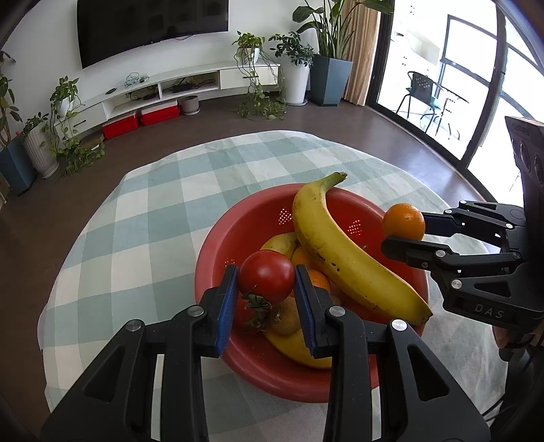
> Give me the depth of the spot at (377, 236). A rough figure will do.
19 centimeters
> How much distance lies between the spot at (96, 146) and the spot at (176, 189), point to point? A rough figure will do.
171 centimeters
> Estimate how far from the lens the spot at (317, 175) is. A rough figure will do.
32 centimeters
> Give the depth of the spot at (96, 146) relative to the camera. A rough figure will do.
126 centimeters
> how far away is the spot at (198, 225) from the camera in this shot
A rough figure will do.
24 centimeters
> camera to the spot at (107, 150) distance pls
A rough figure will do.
129 centimeters
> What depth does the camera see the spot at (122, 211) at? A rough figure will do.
25 centimeters
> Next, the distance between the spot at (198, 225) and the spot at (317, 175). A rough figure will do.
19 centimeters
